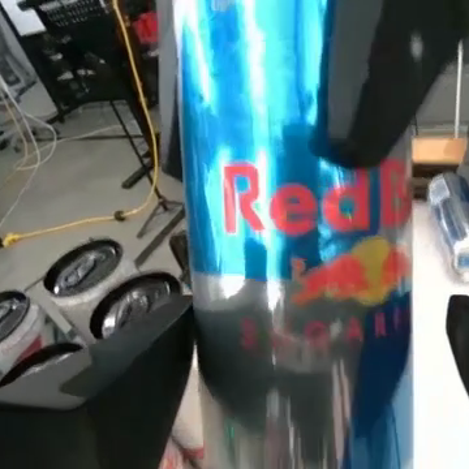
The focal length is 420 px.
Prompt: Is the blue-and-silver Red Bull can @ (296, 248) left or right of the gripper, and by how much? I need it in mm. Roughly is fine.
Response: Left 7 millimetres.

Prompt: Tell me the distance between the camera and the blue-and-silver Red Bull can @ (296, 248).
1) 255 millimetres
2) 77 millimetres
3) 140 millimetres
4) 465 millimetres
Response: 2

Prompt: Vertical misalignment, gripper frame, to the blue-and-silver Red Bull can @ (296, 248): how much and which way?
1) down 27 millimetres
2) up 27 millimetres
Response: 2

